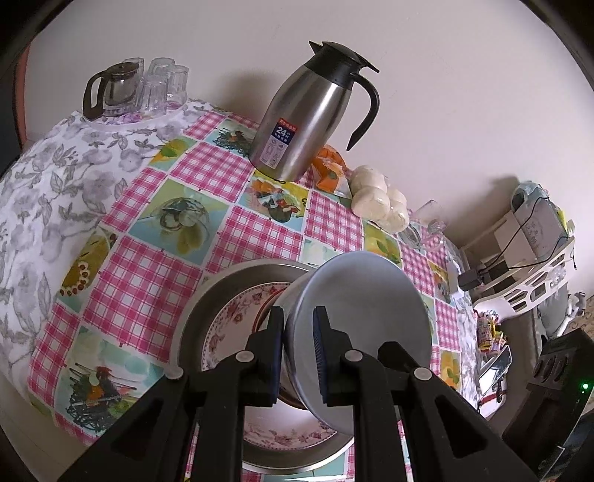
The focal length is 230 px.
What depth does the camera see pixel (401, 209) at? 45.4 centimeters
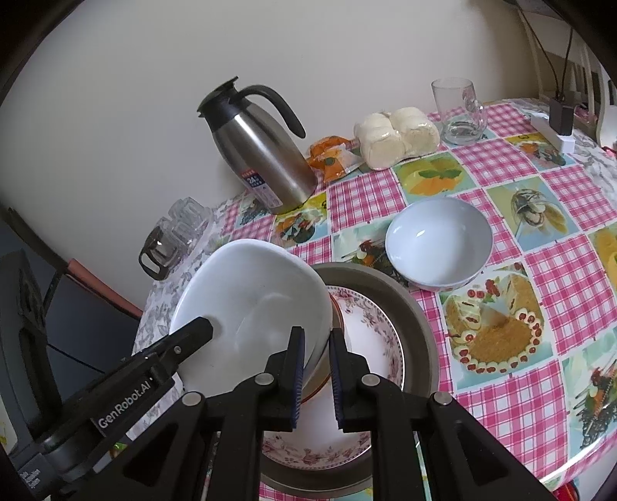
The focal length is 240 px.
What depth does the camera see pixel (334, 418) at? 18.4 centimeters
